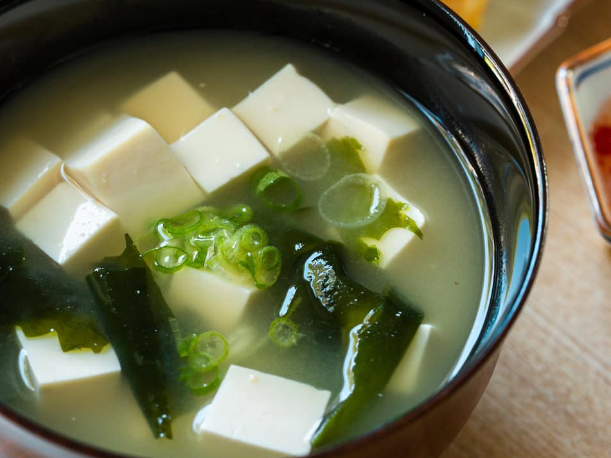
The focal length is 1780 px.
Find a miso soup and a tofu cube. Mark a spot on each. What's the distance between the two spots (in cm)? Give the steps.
Miso soup: pixel (210, 249), depth ≈ 31.0 cm
Tofu cube: pixel (133, 174), depth ≈ 31.6 cm
Offset in the image plane ≈ 1.9 cm
Depth offset = 31.6 − 31.0 = 0.6 cm
Total distance = √(offset in the image plane² + depth offset²) = √(1.9² + 0.6²) = 2.0 cm
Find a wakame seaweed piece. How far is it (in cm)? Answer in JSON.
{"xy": [349, 329], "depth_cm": 30.3}
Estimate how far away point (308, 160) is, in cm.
32.5
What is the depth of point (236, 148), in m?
0.321
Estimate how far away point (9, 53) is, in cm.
32.3
